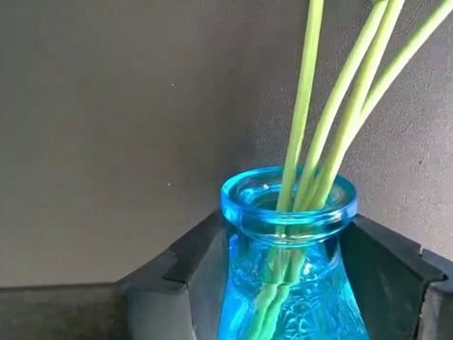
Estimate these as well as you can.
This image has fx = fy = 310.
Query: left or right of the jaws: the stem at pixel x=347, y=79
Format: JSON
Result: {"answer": "right"}
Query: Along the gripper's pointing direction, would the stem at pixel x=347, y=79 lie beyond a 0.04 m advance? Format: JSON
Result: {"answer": false}
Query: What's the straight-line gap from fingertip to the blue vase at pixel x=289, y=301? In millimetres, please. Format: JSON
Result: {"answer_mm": 27}
